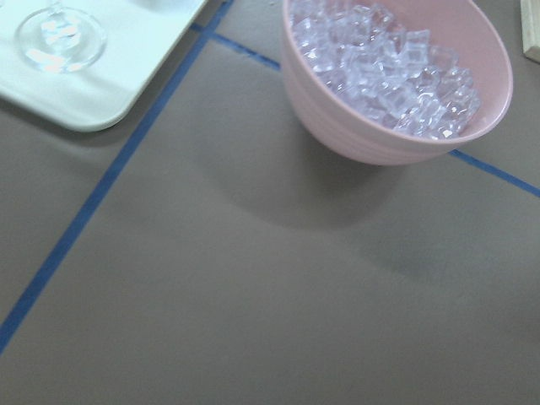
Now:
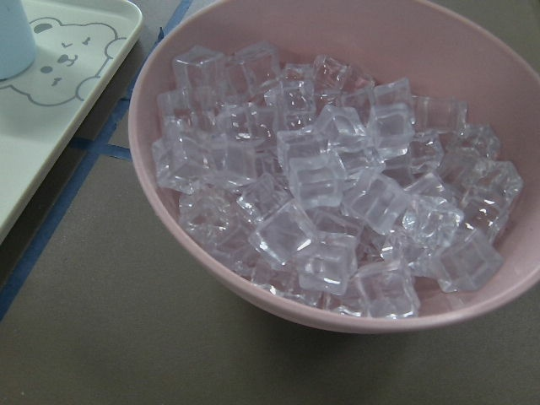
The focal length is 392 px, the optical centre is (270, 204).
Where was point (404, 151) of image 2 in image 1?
[417, 75]
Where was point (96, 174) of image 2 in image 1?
[206, 51]
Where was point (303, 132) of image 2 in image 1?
[361, 50]
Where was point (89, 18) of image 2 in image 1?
out of view
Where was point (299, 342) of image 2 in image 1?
[332, 179]
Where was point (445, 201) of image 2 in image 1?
[438, 105]
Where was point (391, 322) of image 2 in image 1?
[409, 139]
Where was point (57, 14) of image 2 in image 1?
out of view
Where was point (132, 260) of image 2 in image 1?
[232, 112]
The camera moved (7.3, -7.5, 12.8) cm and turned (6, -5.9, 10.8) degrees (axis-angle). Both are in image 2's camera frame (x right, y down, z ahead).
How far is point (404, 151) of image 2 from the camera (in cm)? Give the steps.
In image 1: (417, 75)
Lens distortion: small
Corrected for the turn = (417, 75) rotated by (-6, 5.9, -10.8) degrees = (435, 86)
Disparity in y = 86 - 151 = -65 px
Pixels from centre = 86 - 204 = -118 px
Depth = (focal length * move down - pixels from centre * move ahead) / disparity = (392 * (-7.5) - (-118) * 12.8) / (-65) = (-2940 - (-1510.4)) / (-65) = -1429.6 / (-65) = 22.0 cm
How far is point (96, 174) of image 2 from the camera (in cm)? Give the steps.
In image 1: (206, 51)
Lens distortion: small
Corrected for the turn = (206, 51) rotated by (-6, 5.9, -10.8) degrees = (226, 108)
Disparity in x = 226 - 96 = 130 px
Pixels from centre = 226 - 270 = -44 px
Depth = (focal length * move right - pixels from centre * move ahead) / disparity = (392 * 7.3 - (-44) * 12.8) / 130 = (2861.6 - (-563.2)) / 130 = 3424.8 / 130 = 26.3 cm
